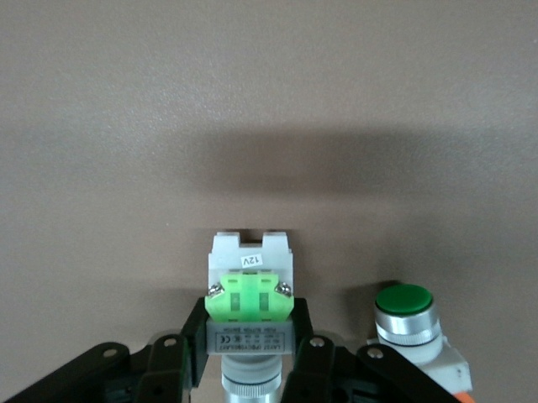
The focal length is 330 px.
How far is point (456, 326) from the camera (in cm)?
16.7
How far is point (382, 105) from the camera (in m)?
0.146
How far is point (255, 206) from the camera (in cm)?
15.7
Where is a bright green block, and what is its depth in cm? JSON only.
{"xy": [249, 298], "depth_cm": 14.1}
